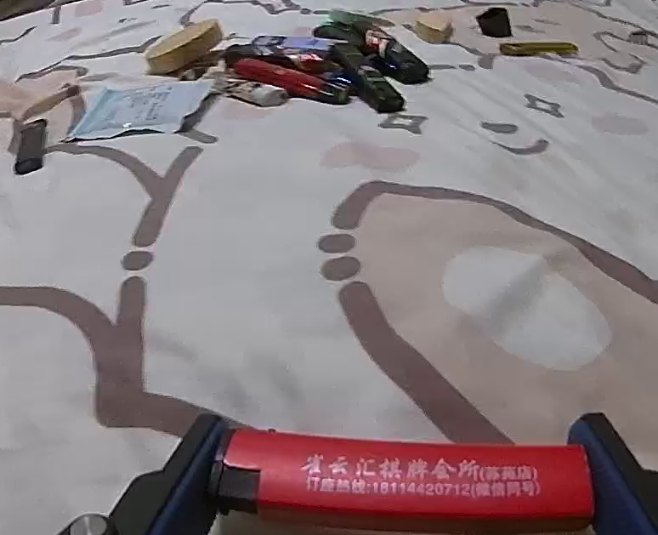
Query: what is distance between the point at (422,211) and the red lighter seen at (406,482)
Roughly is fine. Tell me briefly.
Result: Around 5 in, point to point.
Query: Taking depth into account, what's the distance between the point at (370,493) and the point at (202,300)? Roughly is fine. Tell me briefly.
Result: 4 in or so.
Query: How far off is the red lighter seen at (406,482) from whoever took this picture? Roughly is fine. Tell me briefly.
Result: It's roughly 4 in from the lens.
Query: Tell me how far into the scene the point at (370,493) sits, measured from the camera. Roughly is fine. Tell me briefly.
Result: Close to 4 in.
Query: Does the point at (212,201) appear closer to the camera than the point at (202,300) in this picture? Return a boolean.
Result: False
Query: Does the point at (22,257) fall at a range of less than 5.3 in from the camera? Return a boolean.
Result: False
